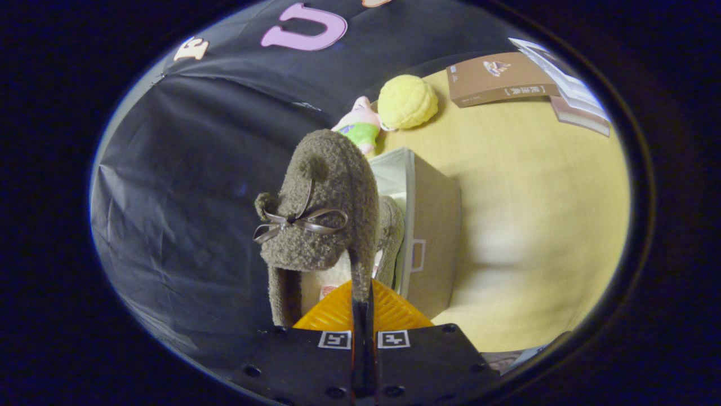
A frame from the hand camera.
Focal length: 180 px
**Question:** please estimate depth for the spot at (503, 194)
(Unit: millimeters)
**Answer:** About 249 millimeters.

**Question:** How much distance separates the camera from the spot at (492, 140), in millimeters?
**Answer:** About 273 millimeters.

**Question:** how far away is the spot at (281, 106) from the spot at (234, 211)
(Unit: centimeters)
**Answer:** About 66.0 centimeters.

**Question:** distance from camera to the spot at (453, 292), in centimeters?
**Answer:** About 27.8 centimeters.

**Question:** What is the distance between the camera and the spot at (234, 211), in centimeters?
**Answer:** About 67.1 centimeters.

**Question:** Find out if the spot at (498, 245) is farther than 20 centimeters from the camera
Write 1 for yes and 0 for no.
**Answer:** 1

